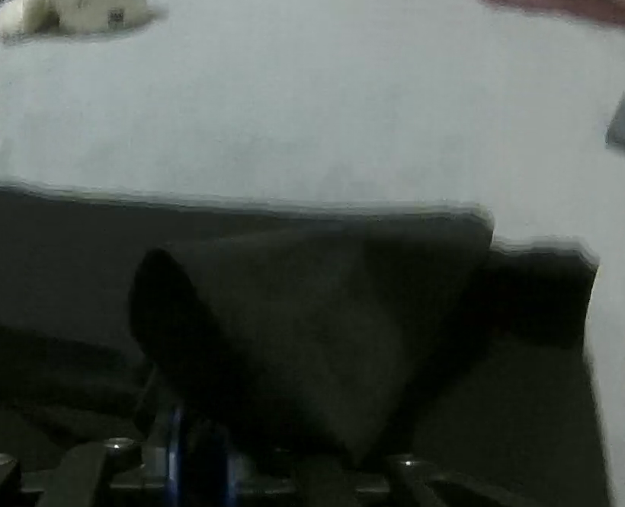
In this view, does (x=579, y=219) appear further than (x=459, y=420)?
Yes

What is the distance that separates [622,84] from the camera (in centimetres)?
50.0

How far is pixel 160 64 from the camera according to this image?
0.50 metres

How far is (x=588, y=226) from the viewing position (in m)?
0.28

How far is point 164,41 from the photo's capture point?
22.35 inches

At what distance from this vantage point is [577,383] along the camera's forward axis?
16.2 centimetres

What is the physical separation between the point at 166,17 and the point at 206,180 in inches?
18.22

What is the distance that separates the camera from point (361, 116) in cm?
39.1

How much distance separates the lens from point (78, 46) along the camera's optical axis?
0.58 metres

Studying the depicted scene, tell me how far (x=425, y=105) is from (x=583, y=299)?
0.891 feet

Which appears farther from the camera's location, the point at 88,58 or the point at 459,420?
the point at 88,58

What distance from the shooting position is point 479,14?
2.381 feet

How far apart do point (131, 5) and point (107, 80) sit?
9.18 inches

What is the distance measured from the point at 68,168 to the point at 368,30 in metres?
0.41

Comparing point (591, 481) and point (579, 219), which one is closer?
point (591, 481)

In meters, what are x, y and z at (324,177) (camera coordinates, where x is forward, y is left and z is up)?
(0.312, -0.007, 0.042)

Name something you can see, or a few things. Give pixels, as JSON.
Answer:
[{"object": "black garment", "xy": [41, 250]}]

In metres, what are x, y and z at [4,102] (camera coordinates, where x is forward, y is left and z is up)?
(0.428, 0.262, 0.137)
